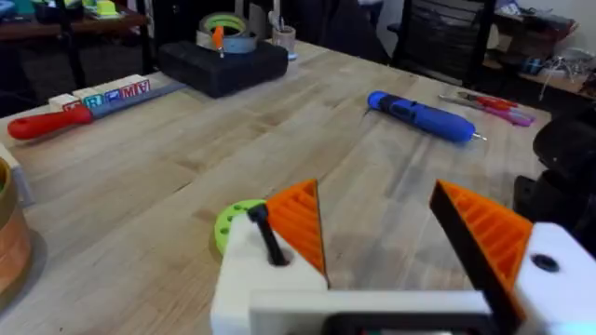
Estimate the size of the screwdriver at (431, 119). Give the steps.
True span ~ 23.1 cm
Endpoints: (368, 96), (480, 138)
Span in the image = sqrt((480 - 368)**2 + (138 - 96)**2) = 120 px
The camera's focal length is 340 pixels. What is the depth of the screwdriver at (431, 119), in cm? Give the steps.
Distance = focal length * true span / span in the image = 340 * 23.1 / 120 = 65.5 cm
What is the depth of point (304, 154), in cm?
52.9
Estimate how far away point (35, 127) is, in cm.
45.5
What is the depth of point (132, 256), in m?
0.336
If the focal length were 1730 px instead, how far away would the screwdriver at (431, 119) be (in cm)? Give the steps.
Distance = focal length * true span / span in the image = 1730 * 23.1 / 120 = 333.0 cm
